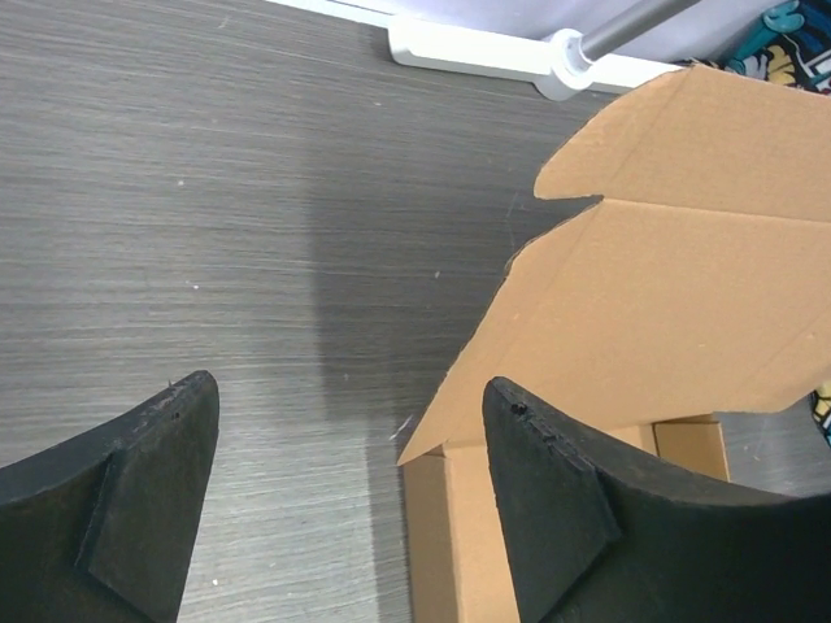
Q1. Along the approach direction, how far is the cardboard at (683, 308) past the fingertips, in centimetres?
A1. 12.2 cm

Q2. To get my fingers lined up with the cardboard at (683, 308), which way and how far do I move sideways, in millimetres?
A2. right by 186 mm

